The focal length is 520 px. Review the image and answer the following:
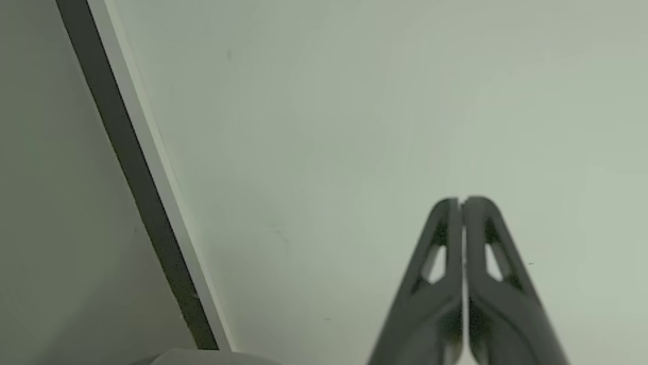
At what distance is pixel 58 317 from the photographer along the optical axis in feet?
2.408

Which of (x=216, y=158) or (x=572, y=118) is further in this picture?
(x=216, y=158)

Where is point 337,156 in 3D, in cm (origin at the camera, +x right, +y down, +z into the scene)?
(2.0, -3.5, 73.1)

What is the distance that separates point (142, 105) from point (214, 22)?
16.4 centimetres

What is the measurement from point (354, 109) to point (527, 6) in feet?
0.824

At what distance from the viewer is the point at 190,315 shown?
3.244 feet

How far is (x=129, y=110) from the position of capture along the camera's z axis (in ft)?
2.457

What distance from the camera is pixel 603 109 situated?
59.1cm

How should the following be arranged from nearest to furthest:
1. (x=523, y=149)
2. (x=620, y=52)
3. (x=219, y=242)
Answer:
(x=620, y=52) → (x=523, y=149) → (x=219, y=242)

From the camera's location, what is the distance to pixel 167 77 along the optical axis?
72.5 cm

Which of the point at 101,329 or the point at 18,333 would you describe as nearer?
the point at 18,333

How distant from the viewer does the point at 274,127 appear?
72.8 centimetres

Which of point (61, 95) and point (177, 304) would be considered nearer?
point (61, 95)

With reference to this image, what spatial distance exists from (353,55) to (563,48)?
254 millimetres

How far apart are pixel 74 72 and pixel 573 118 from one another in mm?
637

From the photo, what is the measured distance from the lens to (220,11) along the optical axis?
25.70 inches

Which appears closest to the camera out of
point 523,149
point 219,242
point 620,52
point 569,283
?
point 620,52

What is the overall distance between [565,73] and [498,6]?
117mm

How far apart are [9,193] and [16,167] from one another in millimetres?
29

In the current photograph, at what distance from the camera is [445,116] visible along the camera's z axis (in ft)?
2.148

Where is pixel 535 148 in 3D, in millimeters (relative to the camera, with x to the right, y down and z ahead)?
(277, -45, 646)

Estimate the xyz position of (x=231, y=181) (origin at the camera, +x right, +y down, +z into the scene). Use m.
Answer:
(-0.128, -0.002, 0.802)

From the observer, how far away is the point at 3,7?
0.636 metres
